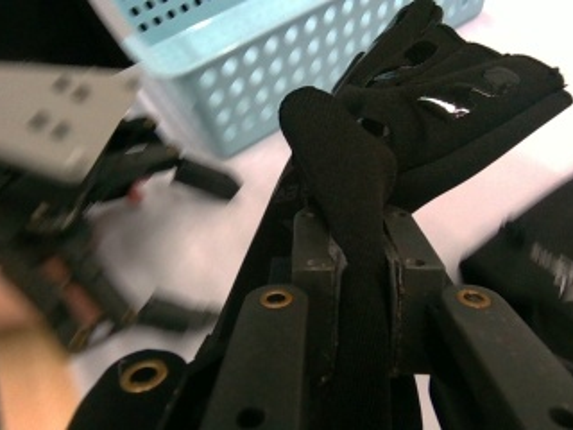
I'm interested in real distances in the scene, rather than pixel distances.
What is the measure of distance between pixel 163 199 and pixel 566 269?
249 millimetres

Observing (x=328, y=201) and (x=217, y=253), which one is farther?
(x=217, y=253)

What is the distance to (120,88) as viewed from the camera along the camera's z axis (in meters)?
0.171

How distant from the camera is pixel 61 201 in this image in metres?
0.188

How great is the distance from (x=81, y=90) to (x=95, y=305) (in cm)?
9.5

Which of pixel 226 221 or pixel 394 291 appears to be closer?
pixel 394 291

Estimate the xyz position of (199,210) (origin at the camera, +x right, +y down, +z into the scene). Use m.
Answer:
(-0.059, -0.003, 0.271)

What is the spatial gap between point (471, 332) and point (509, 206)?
19.6cm

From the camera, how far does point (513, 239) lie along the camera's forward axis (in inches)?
7.67

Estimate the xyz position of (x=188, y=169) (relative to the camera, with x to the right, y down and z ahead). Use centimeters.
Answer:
(-6.1, -2.9, 25.1)

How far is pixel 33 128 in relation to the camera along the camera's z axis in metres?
0.151

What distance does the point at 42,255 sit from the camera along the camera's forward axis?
0.182 metres

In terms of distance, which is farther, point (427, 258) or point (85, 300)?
point (85, 300)

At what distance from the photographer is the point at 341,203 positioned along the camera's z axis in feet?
0.304

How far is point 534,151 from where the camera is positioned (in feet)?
0.799

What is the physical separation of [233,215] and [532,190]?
0.190 meters

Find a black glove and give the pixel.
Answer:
(421,108)

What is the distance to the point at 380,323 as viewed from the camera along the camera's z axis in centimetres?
7.7
